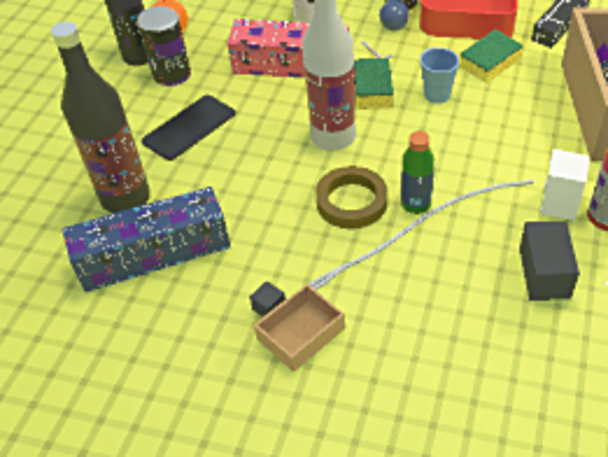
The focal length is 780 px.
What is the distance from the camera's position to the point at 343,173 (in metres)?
1.241

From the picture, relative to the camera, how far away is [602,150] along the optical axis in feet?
4.055

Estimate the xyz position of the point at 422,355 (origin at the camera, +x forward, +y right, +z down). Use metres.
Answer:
(1.041, 0.160, 0.171)

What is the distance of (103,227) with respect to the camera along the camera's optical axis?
113.6cm

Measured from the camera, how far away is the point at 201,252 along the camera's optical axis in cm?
117.5

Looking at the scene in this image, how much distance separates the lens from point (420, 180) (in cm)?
115.2

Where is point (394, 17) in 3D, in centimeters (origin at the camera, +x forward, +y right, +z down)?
(147.4, 17.2, -39.4)

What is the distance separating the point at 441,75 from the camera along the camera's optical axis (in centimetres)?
131.5

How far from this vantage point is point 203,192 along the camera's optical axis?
116.7 centimetres

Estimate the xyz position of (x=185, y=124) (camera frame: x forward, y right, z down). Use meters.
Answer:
(1.361, -0.191, -0.171)

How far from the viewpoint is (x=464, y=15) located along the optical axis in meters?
1.452

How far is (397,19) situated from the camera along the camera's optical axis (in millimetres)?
1476

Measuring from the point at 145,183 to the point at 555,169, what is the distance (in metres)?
0.618
